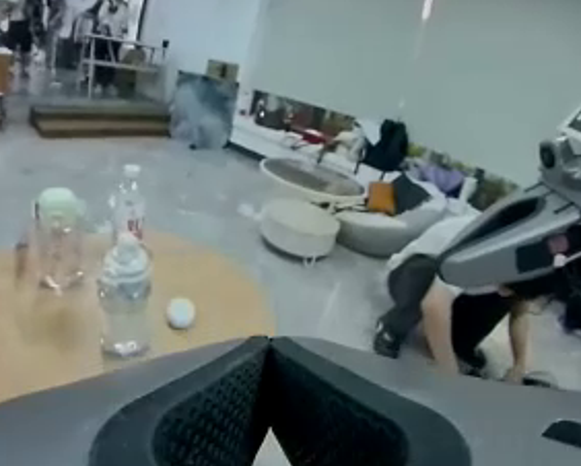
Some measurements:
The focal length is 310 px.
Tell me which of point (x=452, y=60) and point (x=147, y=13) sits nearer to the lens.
When point (x=452, y=60) and point (x=147, y=13) are compared by distance to the camera, the closer is point (x=452, y=60).
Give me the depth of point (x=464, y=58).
The scene depth at point (x=464, y=58) is 7.1 ft.
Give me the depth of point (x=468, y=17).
The range from the camera to point (x=468, y=17) is 6.6 ft.
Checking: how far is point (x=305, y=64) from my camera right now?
Seen from the camera, point (x=305, y=64) lies at a depth of 9.4 ft.
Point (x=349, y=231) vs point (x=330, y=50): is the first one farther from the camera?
no
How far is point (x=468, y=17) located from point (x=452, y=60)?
Straight-line distance, point (x=468, y=17) to point (x=452, y=60): 1.3 ft.
